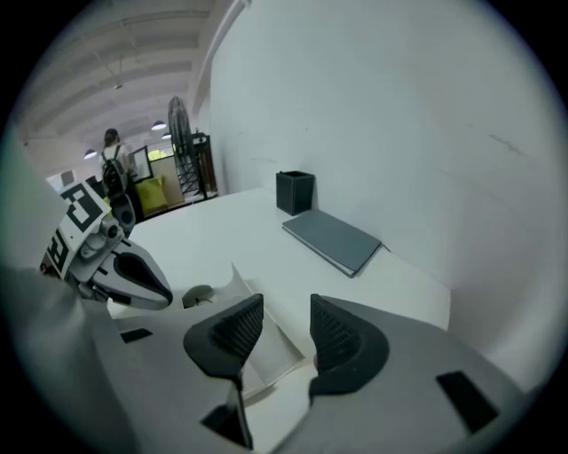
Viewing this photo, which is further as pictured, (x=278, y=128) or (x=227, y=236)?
(x=278, y=128)

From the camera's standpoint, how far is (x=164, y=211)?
6.830 feet

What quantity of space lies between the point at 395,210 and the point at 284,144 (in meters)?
0.457

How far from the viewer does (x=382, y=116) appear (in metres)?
0.209

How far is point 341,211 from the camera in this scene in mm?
394

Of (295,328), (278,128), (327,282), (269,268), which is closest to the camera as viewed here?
(295,328)

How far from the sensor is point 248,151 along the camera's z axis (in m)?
0.748

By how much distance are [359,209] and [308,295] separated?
0.879 ft

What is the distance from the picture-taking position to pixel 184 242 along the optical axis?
12.71 inches

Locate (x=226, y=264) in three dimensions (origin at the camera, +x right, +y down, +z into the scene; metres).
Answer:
(-0.126, 0.080, 0.268)

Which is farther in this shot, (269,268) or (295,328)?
(269,268)

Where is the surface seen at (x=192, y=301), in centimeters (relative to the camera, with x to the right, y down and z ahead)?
(-15.6, 12.3, 18.2)

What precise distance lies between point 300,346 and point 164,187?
3162 millimetres

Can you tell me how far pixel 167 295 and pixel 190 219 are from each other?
36.4cm

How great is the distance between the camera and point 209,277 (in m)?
0.237

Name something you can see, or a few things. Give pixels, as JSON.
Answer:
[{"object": "case", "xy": [267, 356]}]

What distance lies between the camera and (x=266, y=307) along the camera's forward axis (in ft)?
0.645

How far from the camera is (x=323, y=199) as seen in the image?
435mm
